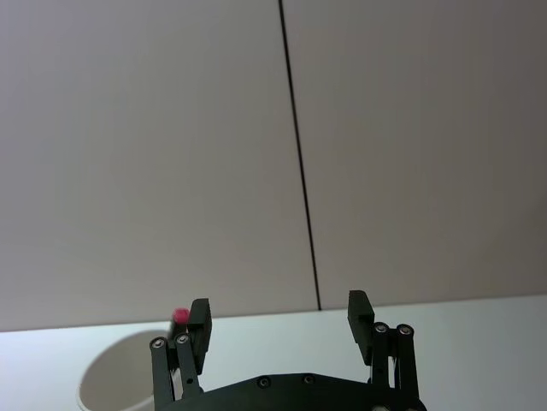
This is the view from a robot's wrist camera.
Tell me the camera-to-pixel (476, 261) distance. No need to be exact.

~42 cm

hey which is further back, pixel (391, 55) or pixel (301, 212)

pixel (301, 212)

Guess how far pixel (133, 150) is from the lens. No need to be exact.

~40 cm

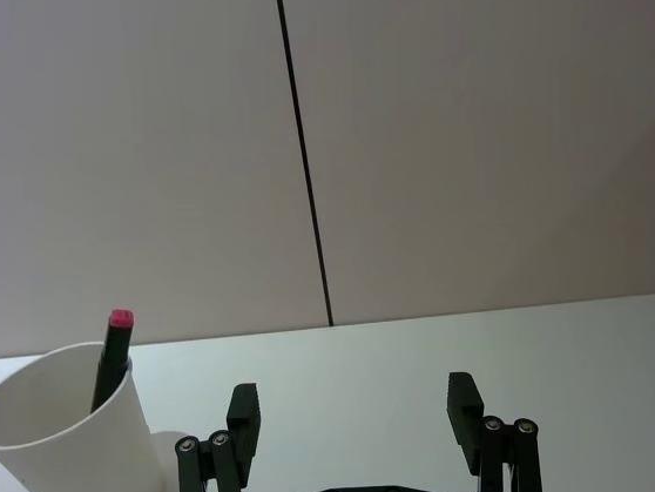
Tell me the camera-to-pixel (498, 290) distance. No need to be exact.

~47 cm

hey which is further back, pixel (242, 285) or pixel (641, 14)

pixel (242, 285)

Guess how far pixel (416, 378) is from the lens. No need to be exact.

~41 cm

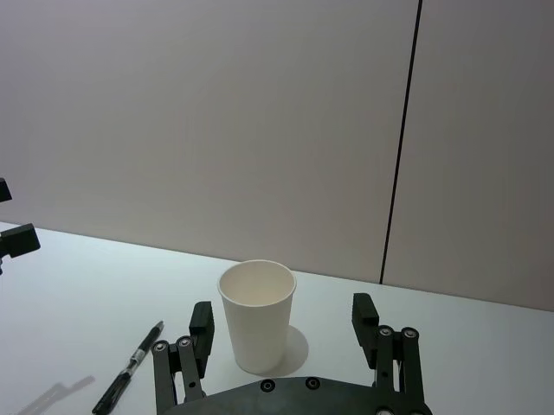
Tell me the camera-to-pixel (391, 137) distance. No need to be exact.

~47 cm

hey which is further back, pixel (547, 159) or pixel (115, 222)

pixel (115, 222)

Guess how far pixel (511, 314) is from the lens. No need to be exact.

~50 cm

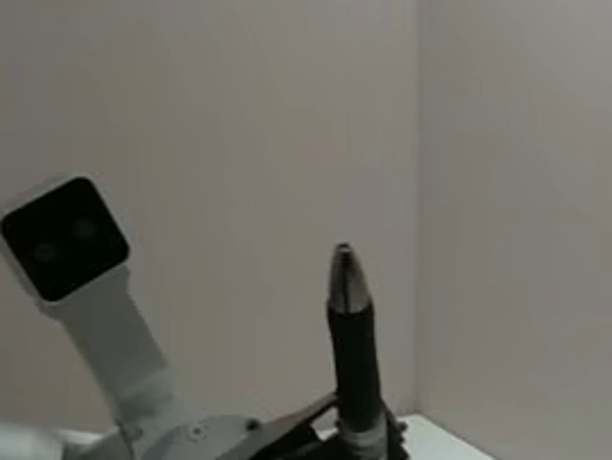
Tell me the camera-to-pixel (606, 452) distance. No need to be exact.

~78 cm

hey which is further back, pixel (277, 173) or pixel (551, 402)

pixel (277, 173)

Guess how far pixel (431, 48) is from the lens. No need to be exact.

~100 cm

